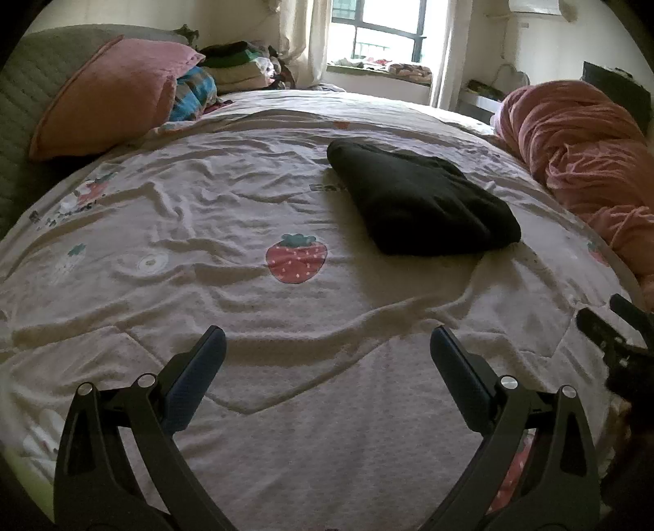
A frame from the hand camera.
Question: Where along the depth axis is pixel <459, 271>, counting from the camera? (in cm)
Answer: Approximately 22.5 centimetres.

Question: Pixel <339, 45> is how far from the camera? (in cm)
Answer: Approximately 237.5 centimetres.

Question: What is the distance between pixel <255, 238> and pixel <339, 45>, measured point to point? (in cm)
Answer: Approximately 350.8 centimetres.

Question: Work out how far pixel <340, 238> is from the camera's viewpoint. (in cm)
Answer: Approximately 25.6 centimetres.

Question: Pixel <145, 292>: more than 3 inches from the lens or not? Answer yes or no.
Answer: Yes.

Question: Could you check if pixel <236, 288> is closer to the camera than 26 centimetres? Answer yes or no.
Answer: Yes.

